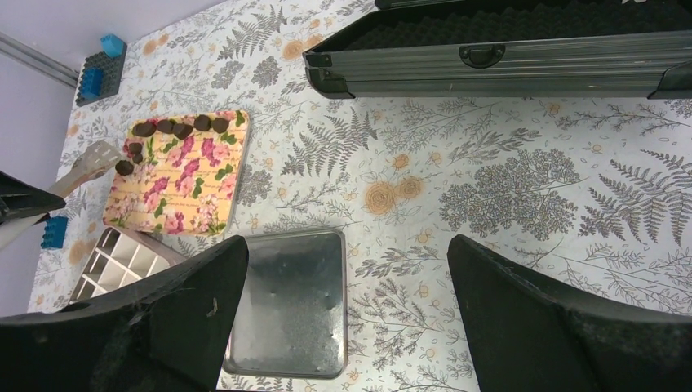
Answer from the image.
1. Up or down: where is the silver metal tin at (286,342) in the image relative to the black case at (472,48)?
Down.
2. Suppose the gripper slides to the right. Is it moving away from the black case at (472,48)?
No.
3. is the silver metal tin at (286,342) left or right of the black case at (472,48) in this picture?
Left.
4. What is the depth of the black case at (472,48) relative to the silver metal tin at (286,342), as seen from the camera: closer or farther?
Closer.
